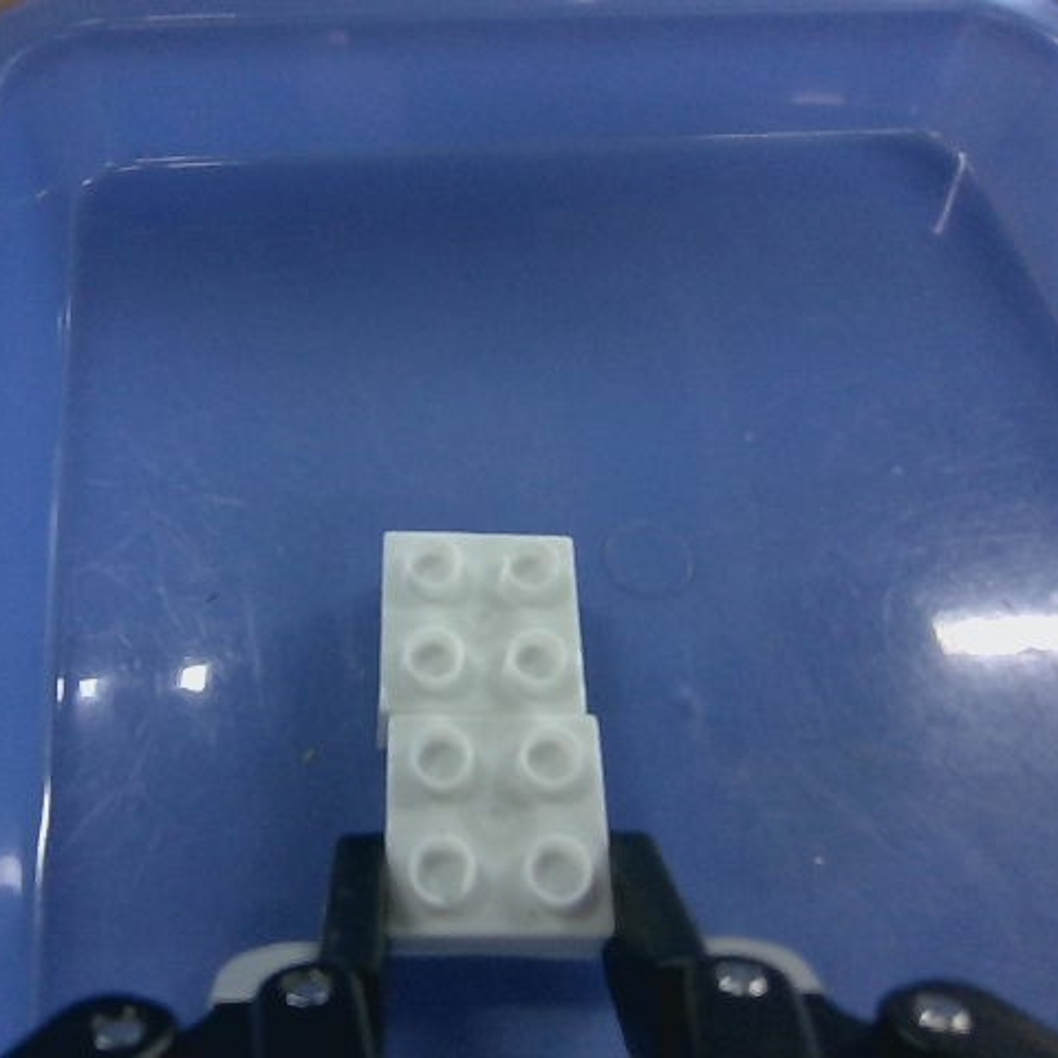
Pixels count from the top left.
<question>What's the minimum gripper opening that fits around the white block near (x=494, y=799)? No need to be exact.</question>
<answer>To fit around the white block near (x=494, y=799), the fingers should spread 0.03 metres.</answer>
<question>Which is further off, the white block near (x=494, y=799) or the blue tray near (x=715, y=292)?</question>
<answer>Of the white block near (x=494, y=799) and the blue tray near (x=715, y=292), the one farther from the camera is the blue tray.</answer>
